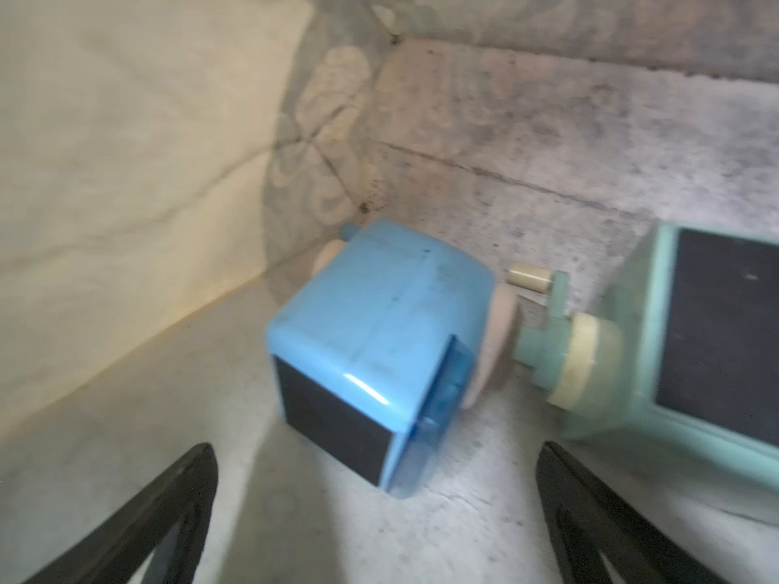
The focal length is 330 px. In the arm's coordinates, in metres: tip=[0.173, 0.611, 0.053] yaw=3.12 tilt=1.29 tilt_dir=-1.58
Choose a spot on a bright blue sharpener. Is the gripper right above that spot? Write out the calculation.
Bright blue sharpener: at (377, 335)
Going straight down, the gripper lands at: (382, 499)
Offset right in the image ≈ -0.001 m
Offset up in the image ≈ 0.029 m
Image right, in the arm's axes = (cos(yaw), sin(yaw)) = (cos(3.12), sin(3.12)) = (-1.000, 0.022)
Image up, in the arm's axes = (-sin(yaw), cos(yaw)) = (-0.022, -1.000)
Move = offset right * image right + offset up * image up = -0.001 * (-1.000, 0.022) + 0.029 * (-0.022, -1.000) = (0.000, -0.029) m
Goal = tip + move = (0.173, 0.611) + (0.000, -0.029) = (0.173, 0.582) m
Distance to move = sqrt(0.000^2 + (-0.029)^2) = 0.029 m
Lined up (within 0.02 m)? 0.029 >= 0.02, so no
